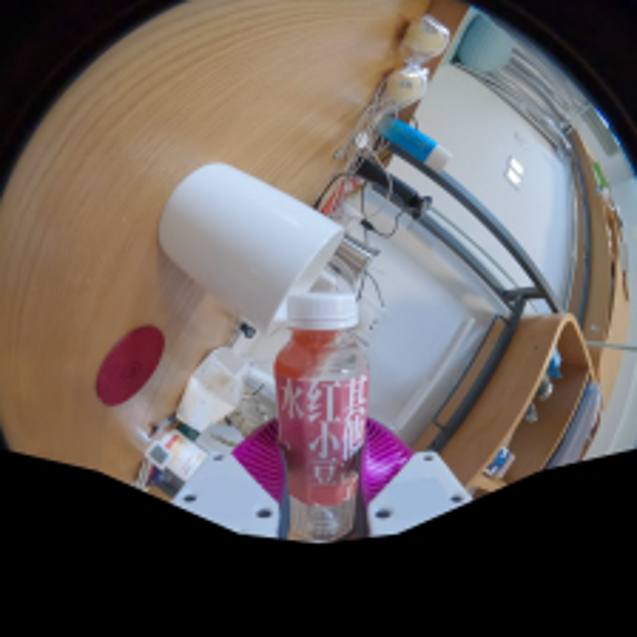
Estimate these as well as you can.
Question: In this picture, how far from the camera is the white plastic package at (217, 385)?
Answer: 13.6 inches

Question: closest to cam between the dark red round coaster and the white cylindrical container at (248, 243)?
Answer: The white cylindrical container

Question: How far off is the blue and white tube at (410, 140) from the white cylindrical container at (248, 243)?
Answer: 13.1 inches

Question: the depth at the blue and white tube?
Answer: 11.0 inches

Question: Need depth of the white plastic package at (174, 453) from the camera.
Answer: 13.0 inches

